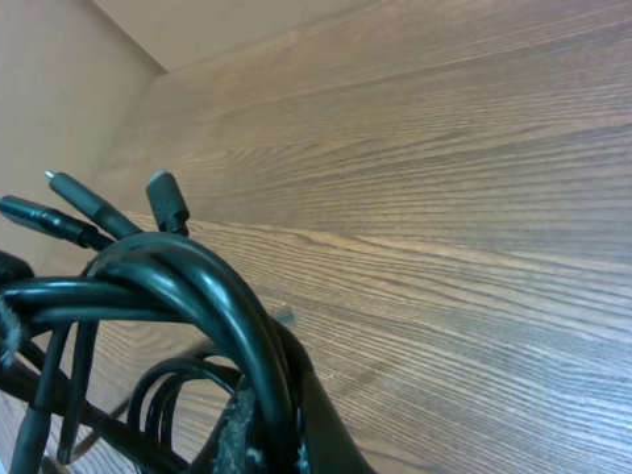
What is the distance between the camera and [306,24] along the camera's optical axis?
0.70 m

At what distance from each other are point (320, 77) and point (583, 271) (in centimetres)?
43.2

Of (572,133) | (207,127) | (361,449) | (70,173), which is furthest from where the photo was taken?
(70,173)

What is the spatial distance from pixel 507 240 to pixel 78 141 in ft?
3.08

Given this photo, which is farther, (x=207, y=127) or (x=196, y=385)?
(x=207, y=127)

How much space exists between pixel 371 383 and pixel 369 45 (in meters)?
0.44

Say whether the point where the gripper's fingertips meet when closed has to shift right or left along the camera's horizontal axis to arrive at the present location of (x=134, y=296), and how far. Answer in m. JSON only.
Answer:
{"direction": "left", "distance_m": 0.031}

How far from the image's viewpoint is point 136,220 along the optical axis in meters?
0.73

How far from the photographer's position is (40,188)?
2.901ft

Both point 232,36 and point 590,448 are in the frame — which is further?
point 232,36

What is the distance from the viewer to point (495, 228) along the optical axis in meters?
0.35

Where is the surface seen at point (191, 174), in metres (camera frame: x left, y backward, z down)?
(0.204, -0.688, -0.102)

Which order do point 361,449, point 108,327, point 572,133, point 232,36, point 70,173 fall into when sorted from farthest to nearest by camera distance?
1. point 70,173
2. point 232,36
3. point 108,327
4. point 572,133
5. point 361,449

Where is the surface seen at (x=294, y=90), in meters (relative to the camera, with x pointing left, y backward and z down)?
(0.033, -0.629, -0.217)

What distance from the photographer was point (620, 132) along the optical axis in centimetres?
32.9

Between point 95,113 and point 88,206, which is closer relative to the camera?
point 88,206

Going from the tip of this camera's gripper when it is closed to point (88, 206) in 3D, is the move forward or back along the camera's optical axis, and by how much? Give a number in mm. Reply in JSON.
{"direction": "forward", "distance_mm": 20}

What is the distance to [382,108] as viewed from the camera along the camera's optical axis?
49.6 centimetres

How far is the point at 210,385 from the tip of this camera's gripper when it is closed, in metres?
0.39

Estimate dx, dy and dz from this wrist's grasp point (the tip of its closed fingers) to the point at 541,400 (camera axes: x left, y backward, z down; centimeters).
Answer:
(-14.8, -18.2, 7.0)

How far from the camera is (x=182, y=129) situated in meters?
0.80

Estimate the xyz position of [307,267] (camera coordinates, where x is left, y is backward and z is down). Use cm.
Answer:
(1.0, -44.6, 3.2)

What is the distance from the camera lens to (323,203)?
477 mm

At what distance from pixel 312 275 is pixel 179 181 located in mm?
373

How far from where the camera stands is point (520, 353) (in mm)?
297

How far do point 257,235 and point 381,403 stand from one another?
0.26 m

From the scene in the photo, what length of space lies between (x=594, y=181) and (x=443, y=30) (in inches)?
10.68
